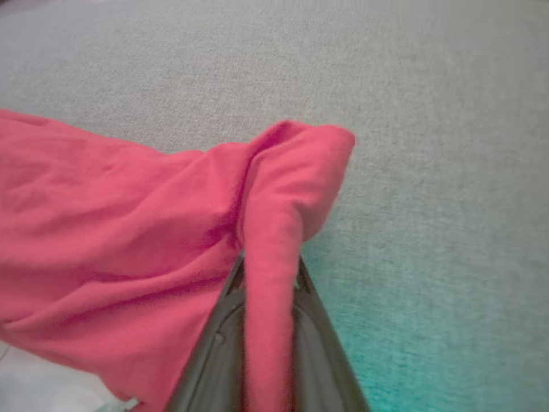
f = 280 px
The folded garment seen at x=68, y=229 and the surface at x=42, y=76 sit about 0.201 m from each other.
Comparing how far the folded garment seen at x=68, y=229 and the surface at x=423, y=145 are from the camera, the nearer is the folded garment seen at x=68, y=229.
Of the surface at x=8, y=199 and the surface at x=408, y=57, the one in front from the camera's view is the surface at x=8, y=199.
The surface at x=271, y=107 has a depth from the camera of 0.172 m.
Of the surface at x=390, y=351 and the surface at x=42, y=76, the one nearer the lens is the surface at x=390, y=351.
